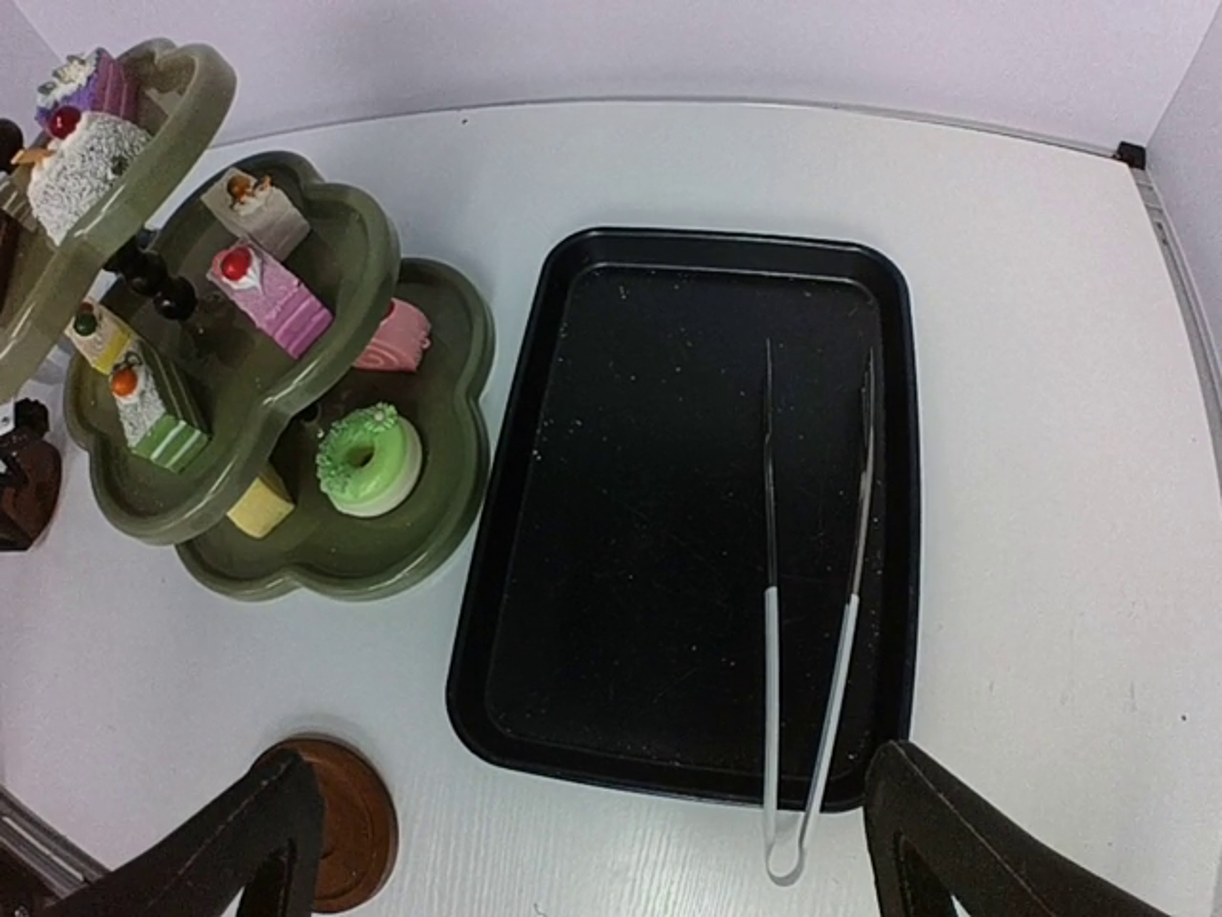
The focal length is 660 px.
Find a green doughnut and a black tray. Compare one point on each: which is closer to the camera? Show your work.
Green doughnut: pixel (371, 457), depth ≈ 40.0 cm
Black tray: pixel (608, 663), depth ≈ 34.5 cm
Depths: 34.5 < 40.0
Answer: black tray
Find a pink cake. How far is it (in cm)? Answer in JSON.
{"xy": [281, 306], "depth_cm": 26.1}
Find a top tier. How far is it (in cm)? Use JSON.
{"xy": [188, 85], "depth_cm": 20.0}
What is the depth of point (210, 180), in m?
0.350
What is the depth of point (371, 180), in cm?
53.1
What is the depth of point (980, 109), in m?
0.471
